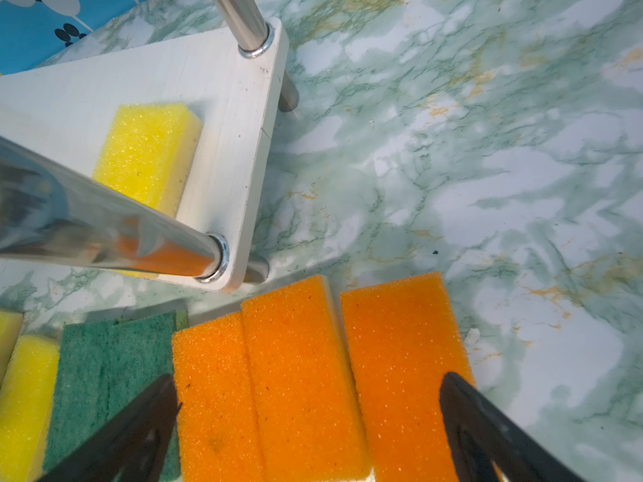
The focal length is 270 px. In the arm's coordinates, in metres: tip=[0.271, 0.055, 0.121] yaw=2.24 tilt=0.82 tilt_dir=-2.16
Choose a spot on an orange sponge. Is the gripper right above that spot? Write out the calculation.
Orange sponge: pixel (405, 344)
Spot straight below the gripper: (348, 355)
Error right in the picture ≈ 0.036 m
Error up in the picture ≈ 0.007 m
Picture right, in the arm's axes = (cos(yaw), sin(yaw)) = (cos(2.24), sin(2.24)) = (-0.620, 0.784)
Picture up, in the arm's axes = (-sin(yaw), cos(yaw)) = (-0.784, -0.620)
Move = error right · picture right + error up · picture up = 0.036 · (-0.620, 0.784) + 0.007 · (-0.784, -0.620) = (-0.028, 0.024) m
Target = tip + move = (0.271, 0.055) + (-0.028, 0.024) = (0.243, 0.079) m
Length of the move = √((-0.028)² + 0.024²) = 0.037 m
Lined up (within 0.02 m)? 0.037 ≥ 0.02, so no
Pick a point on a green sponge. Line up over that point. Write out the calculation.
Green sponge: pixel (114, 356)
Spot straight below the gripper: (348, 355)
Error right in the picture ≈ -0.211 m
Error up in the picture ≈ -0.007 m
Picture right, in the arm's axes = (cos(yaw), sin(yaw)) = (cos(2.24), sin(2.24)) = (-0.620, 0.784)
Picture up, in the arm's axes = (-sin(yaw), cos(yaw)) = (-0.784, -0.620)
Move = error right · picture right + error up · picture up = -0.211 · (-0.620, 0.784) + (-0.007) · (-0.784, -0.620) = (0.136, -0.161) m
Target = tip + move = (0.271, 0.055) + (0.136, -0.161) = (0.407, -0.106) m
Length of the move = √(0.136² + (-0.161)²) = 0.211 m
Lined up to begin with (within 0.02 m)? 0.211 ≥ 0.02, so no
